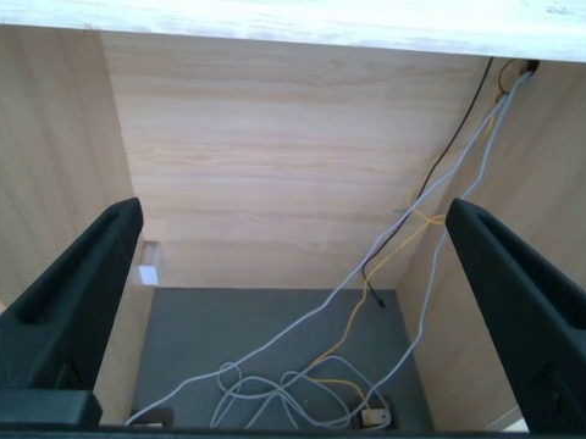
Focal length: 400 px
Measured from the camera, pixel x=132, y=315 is 0.929 metres away.
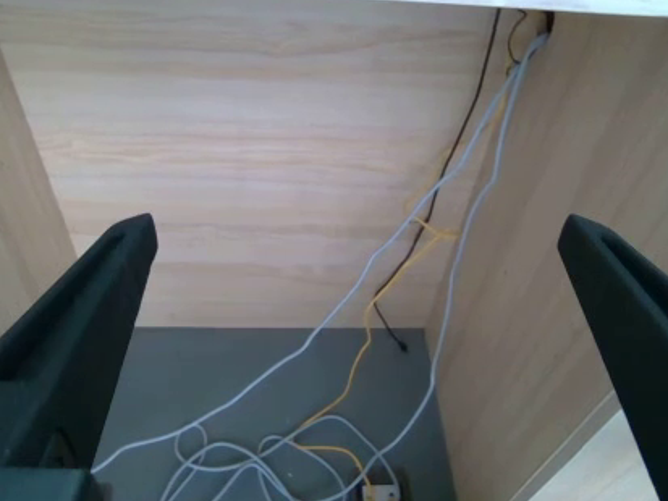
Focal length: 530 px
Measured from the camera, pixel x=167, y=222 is 0.984 metres away.
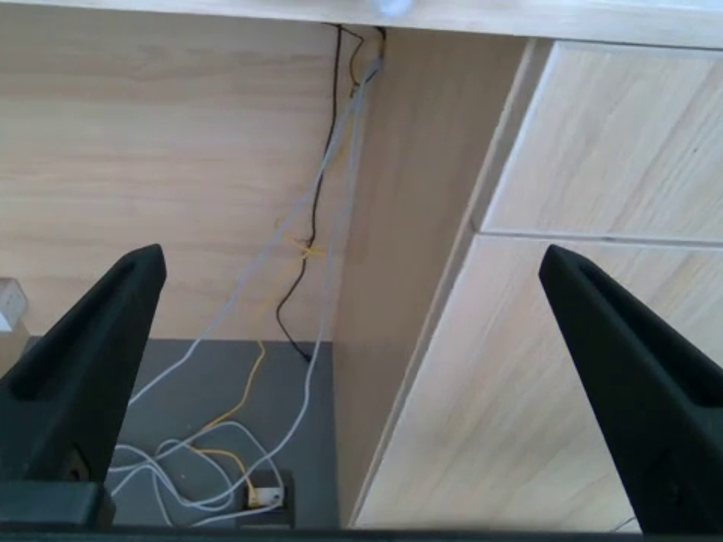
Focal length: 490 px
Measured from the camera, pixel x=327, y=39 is 0.723 metres away.
